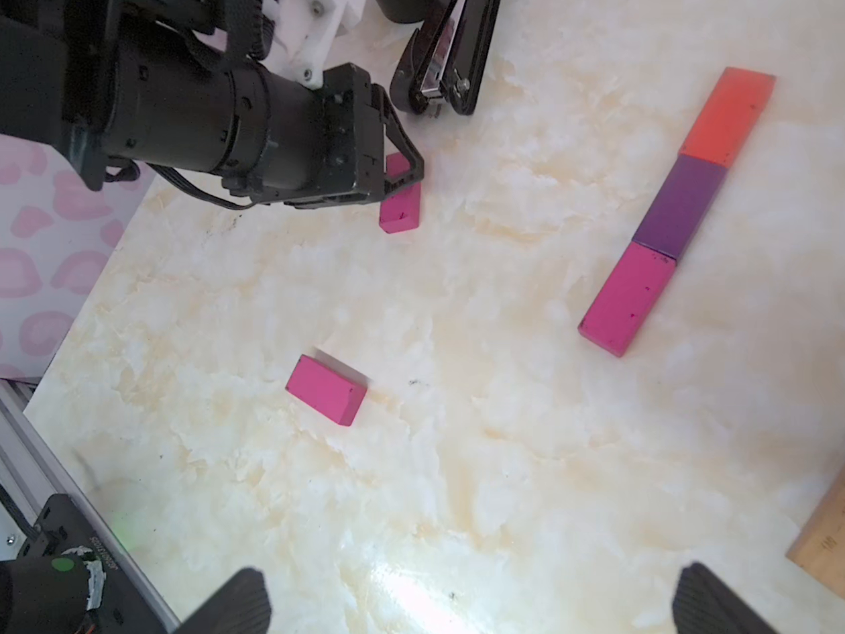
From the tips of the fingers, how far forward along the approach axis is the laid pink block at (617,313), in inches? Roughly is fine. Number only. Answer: 7
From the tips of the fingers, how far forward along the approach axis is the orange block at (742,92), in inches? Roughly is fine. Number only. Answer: 10
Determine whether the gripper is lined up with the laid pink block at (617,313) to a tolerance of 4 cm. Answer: nope
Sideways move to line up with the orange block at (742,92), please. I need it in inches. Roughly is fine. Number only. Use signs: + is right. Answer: +7
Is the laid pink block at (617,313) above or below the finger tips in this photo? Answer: above
